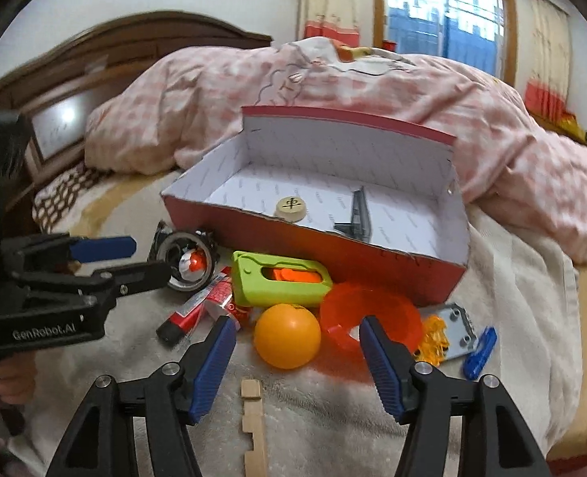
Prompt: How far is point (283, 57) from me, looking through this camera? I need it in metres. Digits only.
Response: 0.321

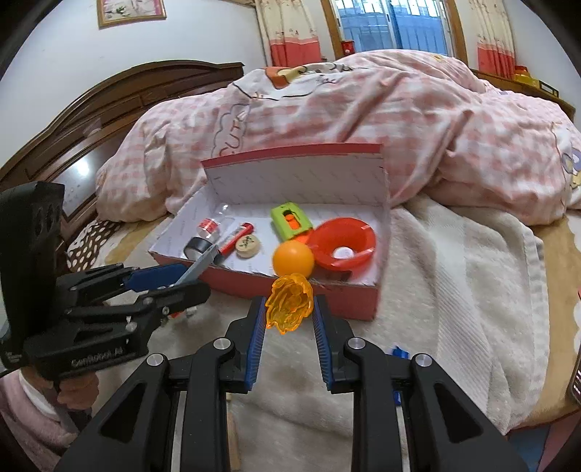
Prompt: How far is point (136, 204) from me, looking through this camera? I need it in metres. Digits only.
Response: 0.417

